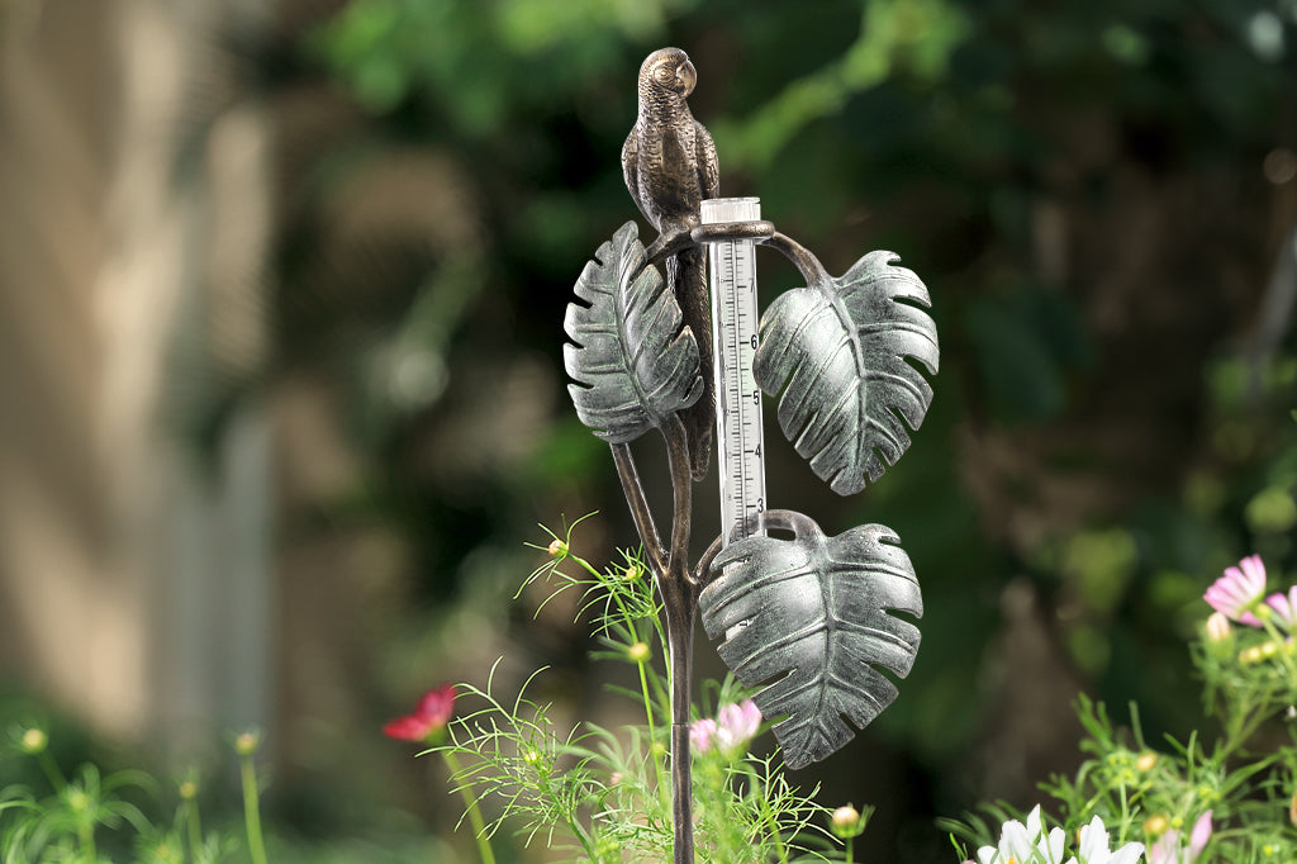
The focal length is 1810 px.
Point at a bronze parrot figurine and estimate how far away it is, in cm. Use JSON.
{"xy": [676, 204], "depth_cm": 87.1}
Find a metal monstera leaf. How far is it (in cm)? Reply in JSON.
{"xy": [816, 627], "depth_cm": 82.2}
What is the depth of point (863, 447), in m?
0.82
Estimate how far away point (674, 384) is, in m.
0.83
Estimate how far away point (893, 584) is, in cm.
82.8
